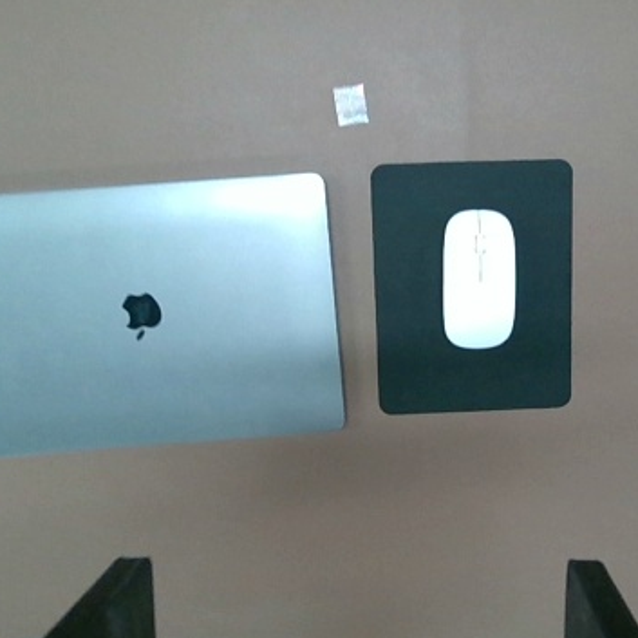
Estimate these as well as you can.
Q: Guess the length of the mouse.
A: 11.5 cm.
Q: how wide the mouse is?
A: 6.0 cm.
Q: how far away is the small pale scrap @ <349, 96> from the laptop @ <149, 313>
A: 23.4 cm.
